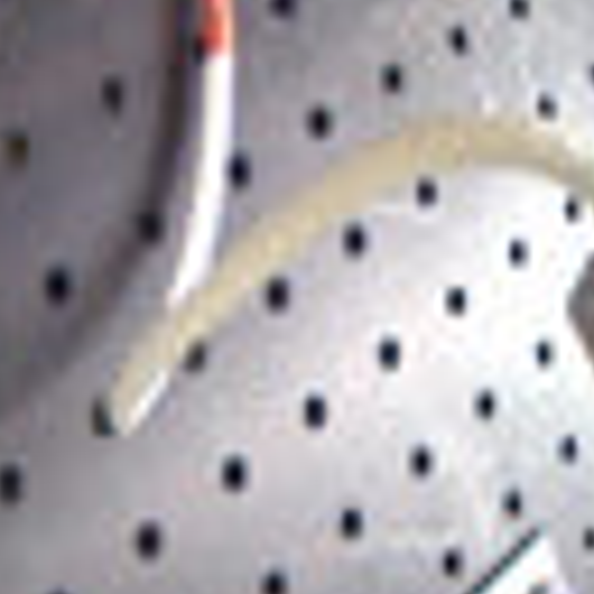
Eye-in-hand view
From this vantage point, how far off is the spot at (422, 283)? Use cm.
26.2 centimeters.

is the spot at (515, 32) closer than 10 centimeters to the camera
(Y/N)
N.

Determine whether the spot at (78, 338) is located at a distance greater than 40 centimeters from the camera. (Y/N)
N.

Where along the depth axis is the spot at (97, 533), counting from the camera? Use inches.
8.6 inches.

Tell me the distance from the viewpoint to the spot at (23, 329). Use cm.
21.1 centimeters.

